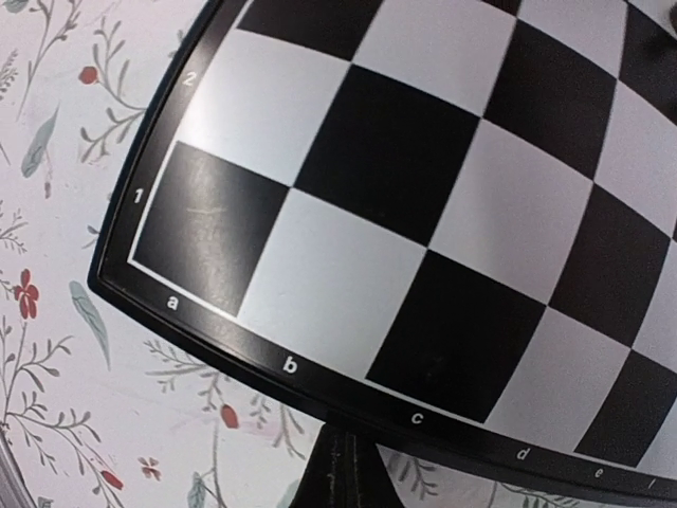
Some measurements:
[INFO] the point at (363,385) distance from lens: 9 centimeters
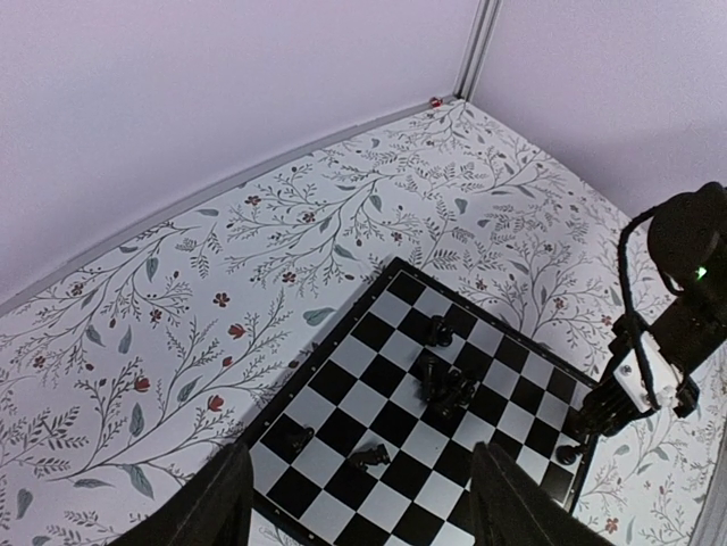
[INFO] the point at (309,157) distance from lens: 53 centimeters
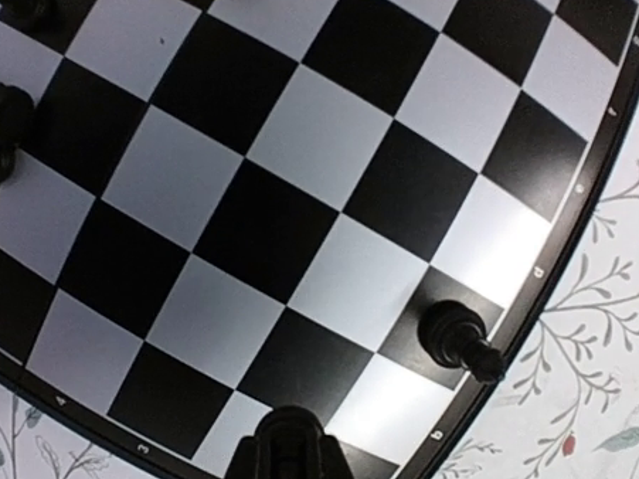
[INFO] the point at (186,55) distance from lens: 13 centimeters
